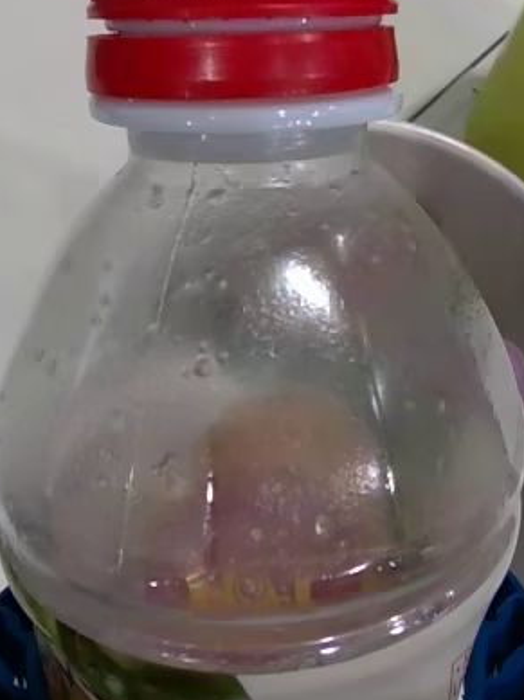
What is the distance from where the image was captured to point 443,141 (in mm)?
276

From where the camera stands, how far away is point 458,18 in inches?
20.89

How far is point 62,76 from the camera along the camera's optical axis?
0.501 metres

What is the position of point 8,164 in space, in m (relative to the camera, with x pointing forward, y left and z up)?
(0.489, 0.176, 0.129)

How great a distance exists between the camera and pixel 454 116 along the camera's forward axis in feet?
1.698

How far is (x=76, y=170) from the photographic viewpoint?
19.35 inches

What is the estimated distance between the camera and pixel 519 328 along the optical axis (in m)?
0.311

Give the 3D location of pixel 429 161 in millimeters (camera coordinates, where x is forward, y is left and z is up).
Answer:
(285, -68, 77)

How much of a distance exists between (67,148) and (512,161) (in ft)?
0.980

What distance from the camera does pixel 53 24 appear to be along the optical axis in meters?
0.506

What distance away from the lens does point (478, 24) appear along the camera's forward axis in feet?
1.743

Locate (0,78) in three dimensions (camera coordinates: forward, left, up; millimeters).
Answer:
(497, 185, 193)

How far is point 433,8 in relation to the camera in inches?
20.89
